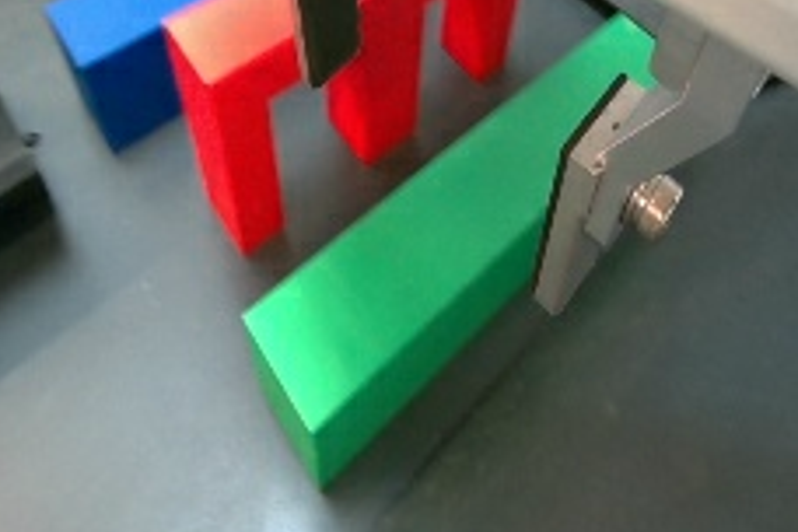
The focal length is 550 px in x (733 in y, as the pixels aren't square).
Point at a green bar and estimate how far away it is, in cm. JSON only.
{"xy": [348, 341], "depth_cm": 16.8}
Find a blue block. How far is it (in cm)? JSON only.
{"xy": [110, 33], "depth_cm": 22.3}
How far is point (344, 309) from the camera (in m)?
0.172
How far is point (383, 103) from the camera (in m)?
0.232
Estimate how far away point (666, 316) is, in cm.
17.7
